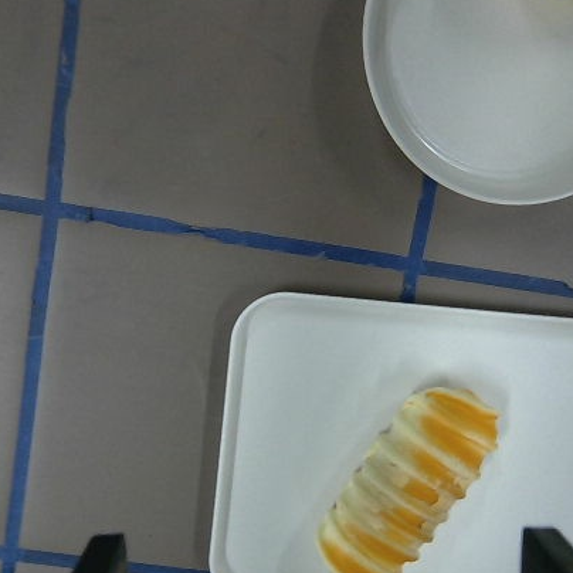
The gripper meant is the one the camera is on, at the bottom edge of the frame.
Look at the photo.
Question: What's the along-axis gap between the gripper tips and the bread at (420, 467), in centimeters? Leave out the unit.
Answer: 25.1

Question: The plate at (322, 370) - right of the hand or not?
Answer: yes

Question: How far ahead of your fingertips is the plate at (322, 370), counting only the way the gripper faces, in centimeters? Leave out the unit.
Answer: 28.5

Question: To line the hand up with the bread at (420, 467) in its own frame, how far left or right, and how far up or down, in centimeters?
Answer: 8.2 right, then 7.1 down

